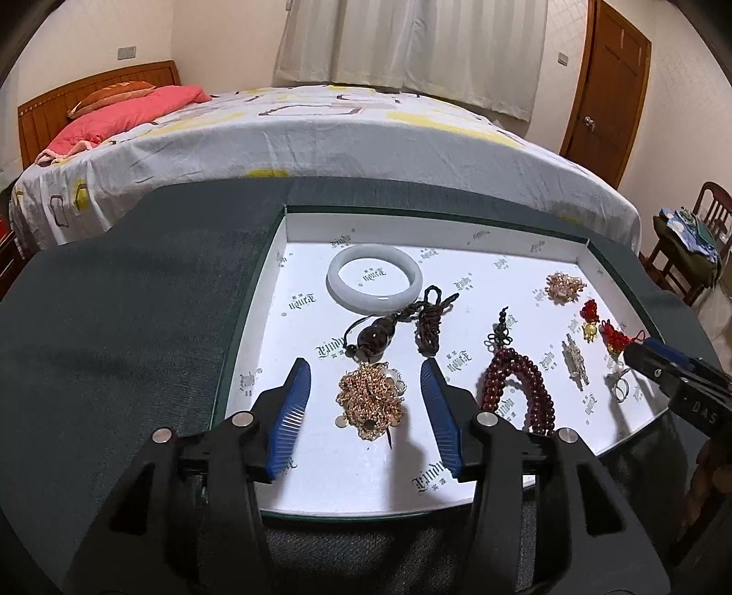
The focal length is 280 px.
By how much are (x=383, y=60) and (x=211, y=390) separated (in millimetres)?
1812

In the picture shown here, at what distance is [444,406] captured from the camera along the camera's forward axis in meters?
0.087

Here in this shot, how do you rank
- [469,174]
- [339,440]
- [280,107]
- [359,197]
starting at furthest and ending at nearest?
[280,107] → [469,174] → [359,197] → [339,440]

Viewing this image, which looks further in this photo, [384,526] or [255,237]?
[255,237]

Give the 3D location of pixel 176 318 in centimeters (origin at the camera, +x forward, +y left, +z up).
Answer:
(16.3, 13.2, -1.6)

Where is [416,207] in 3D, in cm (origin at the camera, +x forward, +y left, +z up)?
(34.0, -6.3, 11.1)

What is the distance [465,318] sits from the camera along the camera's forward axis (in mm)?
190

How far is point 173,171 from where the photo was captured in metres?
0.401

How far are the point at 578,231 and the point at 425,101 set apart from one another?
3.563 feet

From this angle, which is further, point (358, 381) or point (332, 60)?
point (332, 60)

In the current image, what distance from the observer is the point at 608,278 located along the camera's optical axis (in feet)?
0.714

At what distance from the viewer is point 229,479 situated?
5.1cm

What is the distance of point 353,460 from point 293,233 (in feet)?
0.599

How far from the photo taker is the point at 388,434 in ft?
0.422

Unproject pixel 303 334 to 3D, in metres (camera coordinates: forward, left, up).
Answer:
(0.169, 0.039, -0.024)

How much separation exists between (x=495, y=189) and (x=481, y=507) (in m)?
0.478

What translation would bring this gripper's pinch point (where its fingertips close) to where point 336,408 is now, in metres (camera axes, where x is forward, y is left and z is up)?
(0.006, 0.016, -0.023)

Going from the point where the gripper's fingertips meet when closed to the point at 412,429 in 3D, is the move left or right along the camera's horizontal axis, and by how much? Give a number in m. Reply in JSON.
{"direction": "right", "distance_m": 0.024}

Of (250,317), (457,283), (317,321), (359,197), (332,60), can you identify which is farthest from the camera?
(332,60)

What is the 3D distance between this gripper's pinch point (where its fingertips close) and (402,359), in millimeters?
38

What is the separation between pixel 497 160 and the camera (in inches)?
15.65

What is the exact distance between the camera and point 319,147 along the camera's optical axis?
1.314 ft

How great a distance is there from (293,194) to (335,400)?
0.955 feet

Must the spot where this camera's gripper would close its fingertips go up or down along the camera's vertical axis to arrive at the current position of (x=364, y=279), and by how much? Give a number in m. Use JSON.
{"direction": "up", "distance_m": 0.047}

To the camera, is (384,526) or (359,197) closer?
(384,526)

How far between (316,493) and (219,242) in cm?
21.7

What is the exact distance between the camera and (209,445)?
63 mm
